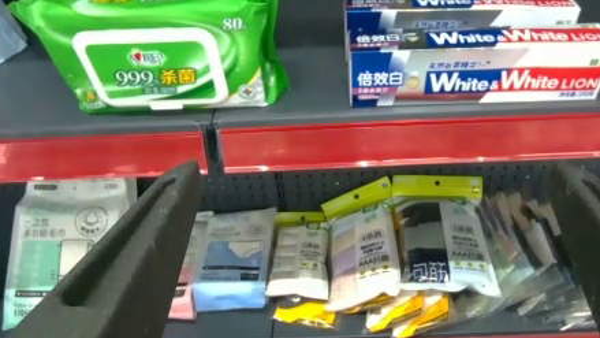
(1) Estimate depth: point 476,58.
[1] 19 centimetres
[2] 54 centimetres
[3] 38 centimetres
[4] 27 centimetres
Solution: 3
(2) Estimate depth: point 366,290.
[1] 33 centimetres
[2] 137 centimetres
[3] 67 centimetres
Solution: 3
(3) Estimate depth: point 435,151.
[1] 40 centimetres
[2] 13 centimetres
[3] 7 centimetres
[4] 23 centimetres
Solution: 1
